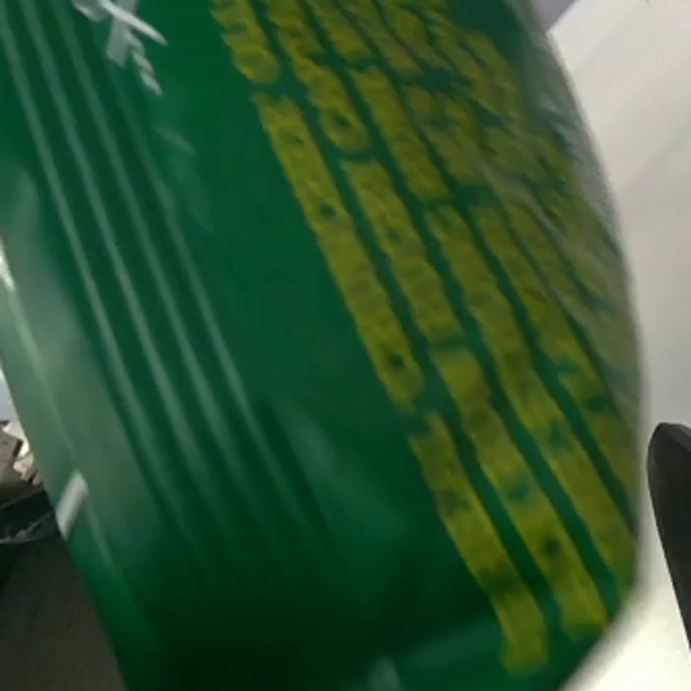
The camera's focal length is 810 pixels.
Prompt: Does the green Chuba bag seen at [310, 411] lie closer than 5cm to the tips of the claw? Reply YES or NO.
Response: NO

